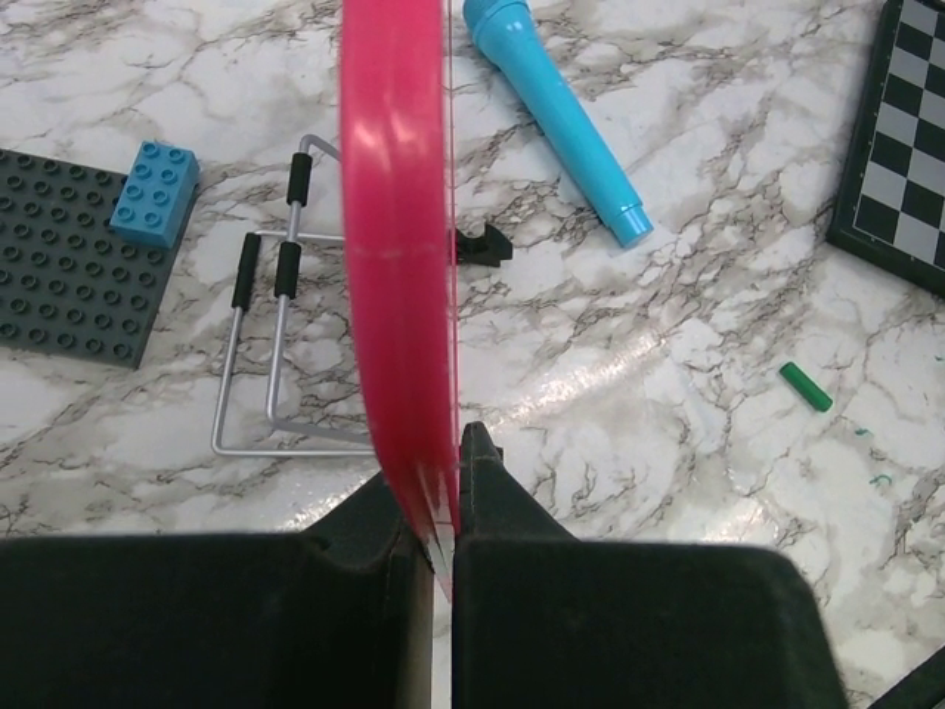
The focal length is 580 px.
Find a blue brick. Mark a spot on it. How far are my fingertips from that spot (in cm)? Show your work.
Where the fingertips would meet: at (451, 434), depth ~ 14.9 cm
Blue brick: at (155, 198), depth ~ 35.8 cm
Forward = object depth - fingertip depth = 35.8 - 14.9 = 20.9 cm
Right of the fingertips ~ -19.4 cm
Down from the fingertips ~ -12.0 cm
Total distance = sqrt(forward**2 + right**2 + down**2) = sqrt(20.9**2 + (-19.4)**2 + (-12.0)**2) = 30.9 cm
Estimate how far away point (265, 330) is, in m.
0.375
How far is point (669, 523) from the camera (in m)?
0.380
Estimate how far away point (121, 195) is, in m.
0.356
